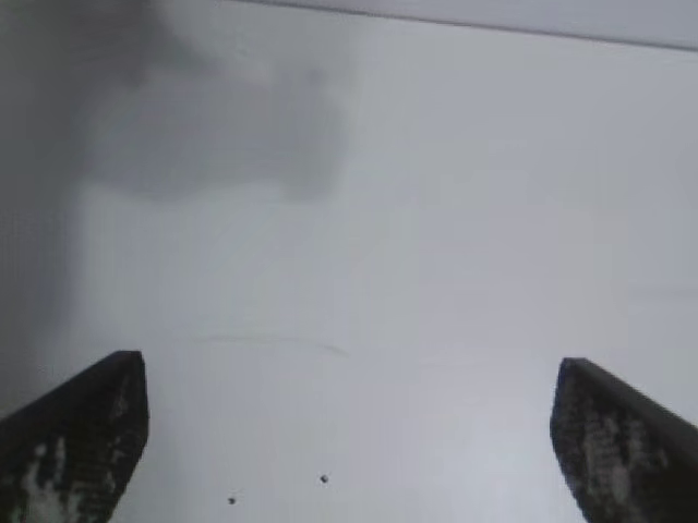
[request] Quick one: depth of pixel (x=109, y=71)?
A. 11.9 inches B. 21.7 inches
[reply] A. 11.9 inches
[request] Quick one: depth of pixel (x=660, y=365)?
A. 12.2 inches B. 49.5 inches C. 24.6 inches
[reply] A. 12.2 inches
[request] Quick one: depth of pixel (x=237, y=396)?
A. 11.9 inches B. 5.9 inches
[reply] A. 11.9 inches
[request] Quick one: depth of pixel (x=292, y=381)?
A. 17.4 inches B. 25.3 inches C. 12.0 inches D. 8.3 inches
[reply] C. 12.0 inches
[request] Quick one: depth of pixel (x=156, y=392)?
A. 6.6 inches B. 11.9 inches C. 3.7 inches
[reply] B. 11.9 inches
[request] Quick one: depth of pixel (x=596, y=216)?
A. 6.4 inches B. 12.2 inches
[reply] B. 12.2 inches
